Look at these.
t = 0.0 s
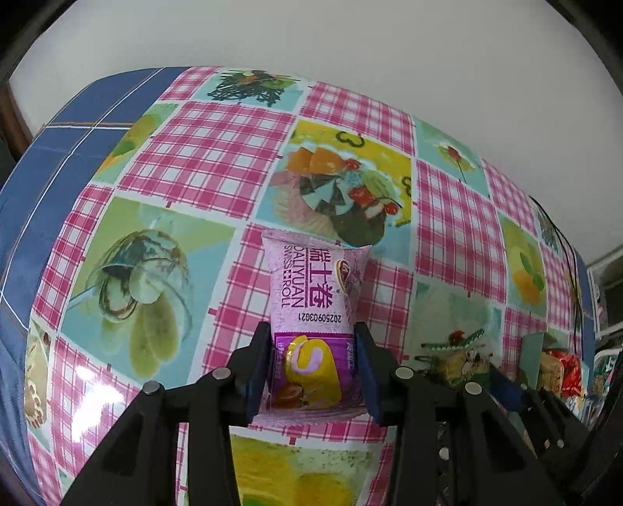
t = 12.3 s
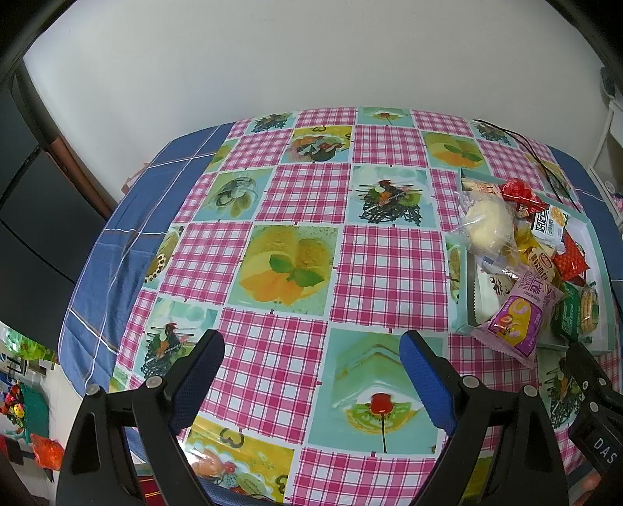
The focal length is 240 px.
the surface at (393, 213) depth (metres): 0.285
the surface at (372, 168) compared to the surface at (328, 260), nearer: surface at (328, 260)
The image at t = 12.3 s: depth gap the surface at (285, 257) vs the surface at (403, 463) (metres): 0.140
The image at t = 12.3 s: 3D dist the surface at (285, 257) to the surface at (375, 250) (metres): 0.105
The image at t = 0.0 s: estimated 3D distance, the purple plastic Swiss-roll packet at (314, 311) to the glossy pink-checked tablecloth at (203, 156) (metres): 0.151
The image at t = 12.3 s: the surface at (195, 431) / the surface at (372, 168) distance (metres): 0.412
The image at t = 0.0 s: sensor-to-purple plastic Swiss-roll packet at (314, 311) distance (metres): 0.103
